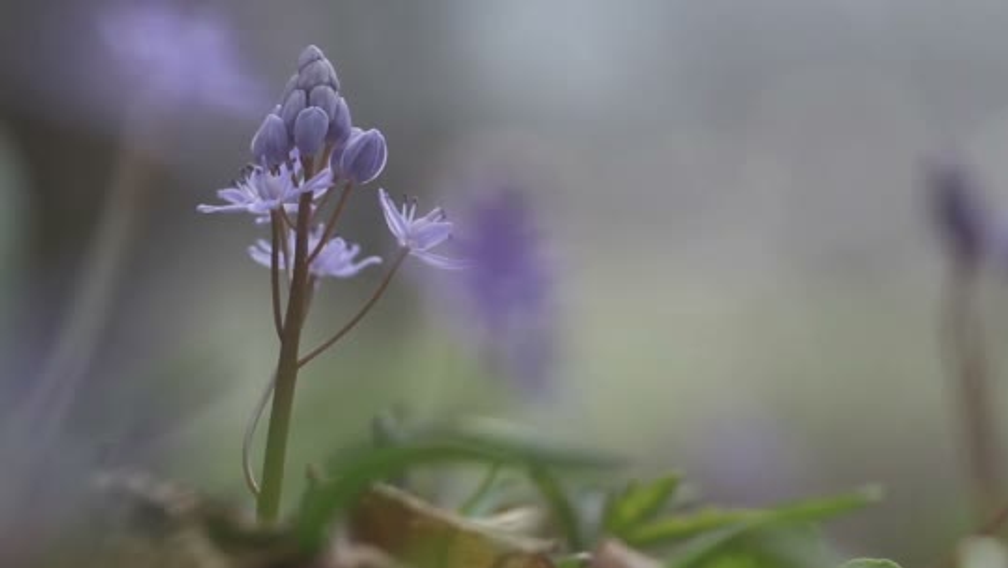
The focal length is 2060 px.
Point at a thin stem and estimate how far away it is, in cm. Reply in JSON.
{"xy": [286, 374], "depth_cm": 42.3}
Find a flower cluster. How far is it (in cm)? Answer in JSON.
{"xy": [307, 234], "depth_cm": 42.4}
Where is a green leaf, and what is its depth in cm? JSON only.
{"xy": [428, 456], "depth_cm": 40.7}
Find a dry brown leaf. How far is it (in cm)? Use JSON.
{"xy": [448, 542], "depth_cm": 42.9}
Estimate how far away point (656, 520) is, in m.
0.535
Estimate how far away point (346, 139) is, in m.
0.437
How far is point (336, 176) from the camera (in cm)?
43.4
